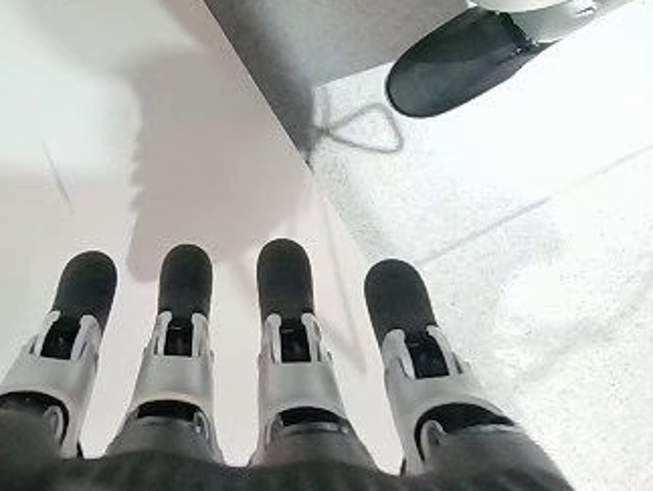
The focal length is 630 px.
[request] What's the distance to the surface at (538, 251) from the camera position?
[reply] About 60.7 cm.
[request] How far does the camera sit from the surface at (427, 405)?
[reply] About 9.4 cm.
[request] Looking at this photo, what's the depth of the surface at (403, 97)?
[reply] About 56.0 cm.
[request] Estimate depth: the surface at (548, 102).
[reply] About 58.3 cm.
